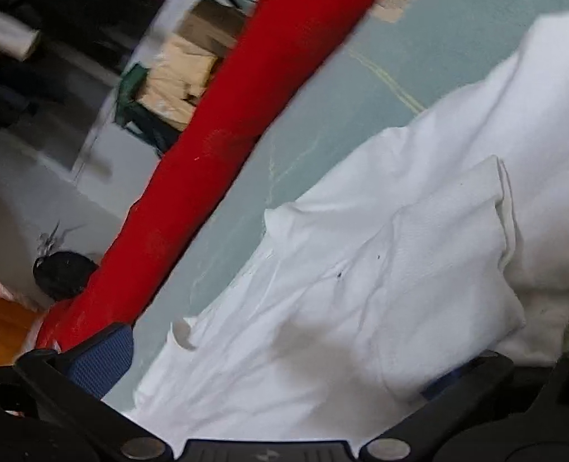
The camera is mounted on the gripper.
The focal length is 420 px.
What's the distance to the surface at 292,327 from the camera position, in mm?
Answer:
About 209 mm
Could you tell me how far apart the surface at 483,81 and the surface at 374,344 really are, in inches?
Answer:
About 5.3 in
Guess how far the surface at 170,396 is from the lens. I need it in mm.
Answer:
About 304 mm
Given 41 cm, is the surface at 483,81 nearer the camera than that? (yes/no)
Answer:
Yes
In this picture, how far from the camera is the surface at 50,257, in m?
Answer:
About 1.970 m
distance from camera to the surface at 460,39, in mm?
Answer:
About 239 mm
